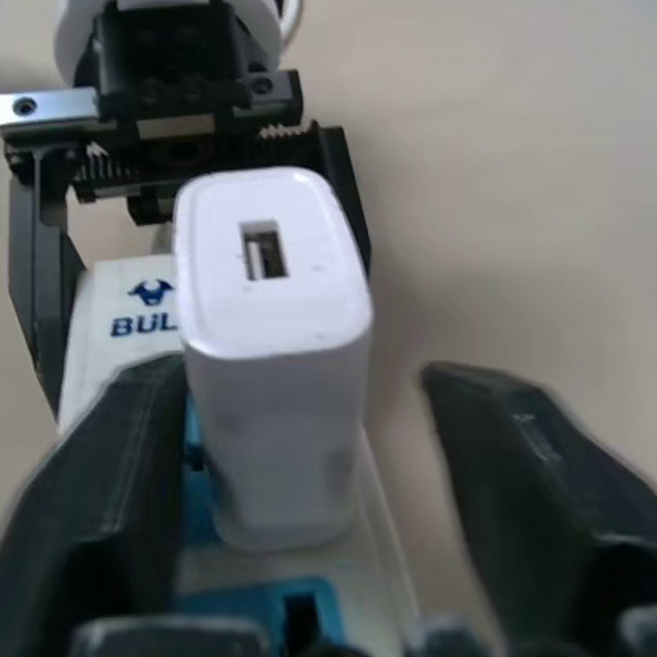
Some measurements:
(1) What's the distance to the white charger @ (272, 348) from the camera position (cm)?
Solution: 7.5 cm.
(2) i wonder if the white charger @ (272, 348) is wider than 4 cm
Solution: No.
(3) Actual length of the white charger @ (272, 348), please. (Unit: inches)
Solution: 2.4 in.
